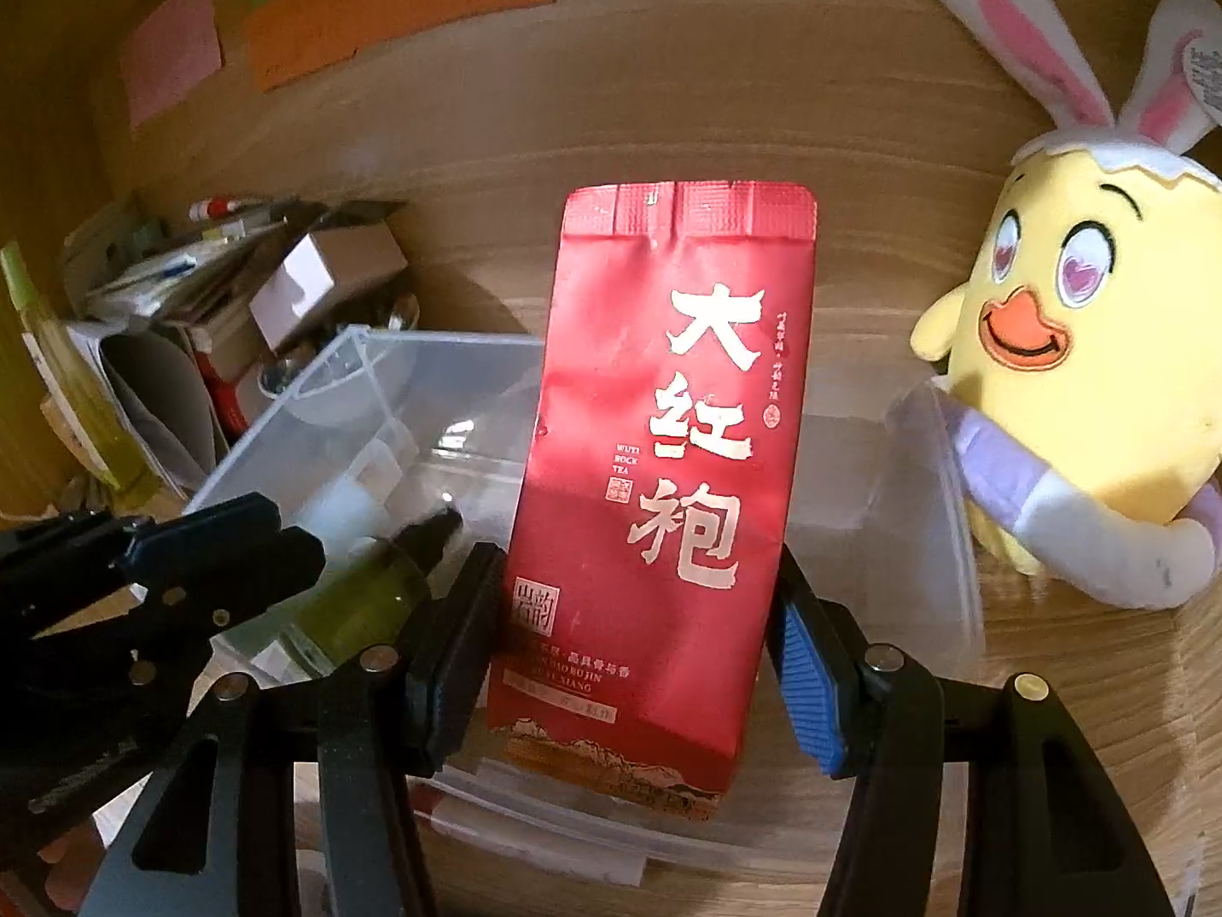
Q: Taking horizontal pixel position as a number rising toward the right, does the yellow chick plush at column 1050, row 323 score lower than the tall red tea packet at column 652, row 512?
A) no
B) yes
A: A
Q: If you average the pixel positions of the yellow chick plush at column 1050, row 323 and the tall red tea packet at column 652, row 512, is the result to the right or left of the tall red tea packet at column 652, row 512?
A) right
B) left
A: A
